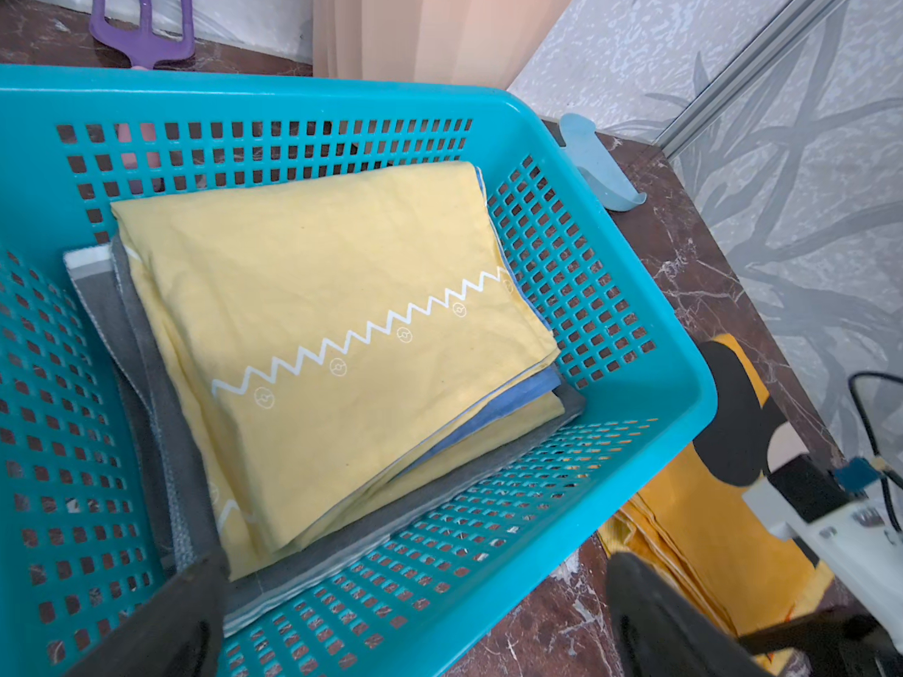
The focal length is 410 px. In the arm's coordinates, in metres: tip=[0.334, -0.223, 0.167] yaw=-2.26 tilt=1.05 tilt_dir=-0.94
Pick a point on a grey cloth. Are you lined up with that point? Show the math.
Grey cloth: pixel (271, 585)
Where the gripper would land if it went straight down: (309, 588)
Error right in the picture ~ -0.018 m
Error up in the picture ~ 0.001 m
Picture right, in the arm's axes = (cos(yaw), sin(yaw)) = (cos(-2.26), sin(-2.26)) = (-0.636, -0.772)
Picture up, in the arm's axes = (-sin(yaw), cos(yaw)) = (0.772, -0.636)
Move = error right * picture right + error up * picture up = -0.018 * (-0.636, -0.772) + 0.001 * (0.772, -0.636) = (0.012, 0.013) m
Target = tip + move = (0.334, -0.223) + (0.012, 0.013) = (0.346, -0.210) m
Distance to move = sqrt(0.012**2 + 0.013**2) = 0.018 m
Lined up (within 0.02 m)? 0.018 < 0.02, so yes
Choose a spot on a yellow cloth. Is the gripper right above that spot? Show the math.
Yellow cloth: pixel (276, 276)
Where the gripper would land if it went straight down: (309, 588)
Error right in the picture ~ -0.043 m
Error up in the picture ~ 0.145 m
Picture right, in the arm's axes = (cos(yaw), sin(yaw)) = (cos(-2.26), sin(-2.26)) = (-0.636, -0.772)
Picture up, in the arm's axes = (-sin(yaw), cos(yaw)) = (0.772, -0.636)
Move = error right * picture right + error up * picture up = -0.043 * (-0.636, -0.772) + 0.145 * (0.772, -0.636) = (0.139, -0.059) m
Target = tip + move = (0.334, -0.223) + (0.139, -0.059) = (0.473, -0.282) m
Distance to move = sqrt(0.139**2 + (-0.059)**2) = 0.151 m
Lined up (within 0.02 m)? 0.151 >= 0.02, so no
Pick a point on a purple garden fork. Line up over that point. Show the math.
Purple garden fork: pixel (145, 47)
Where the gripper would land if it went straight down: (309, 588)
Error right in the picture ~ -0.170 m
Error up in the picture ~ 0.347 m
Picture right, in the arm's axes = (cos(yaw), sin(yaw)) = (cos(-2.26), sin(-2.26)) = (-0.636, -0.772)
Picture up, in the arm's axes = (-sin(yaw), cos(yaw)) = (0.772, -0.636)
Move = error right * picture right + error up * picture up = -0.170 * (-0.636, -0.772) + 0.347 * (0.772, -0.636) = (0.376, -0.089) m
Target = tip + move = (0.334, -0.223) + (0.376, -0.089) = (0.710, -0.312) m
Distance to move = sqrt(0.376**2 + (-0.089)**2) = 0.386 m
Lined up before the move (within 0.02 m)? 0.386 >= 0.02, so no
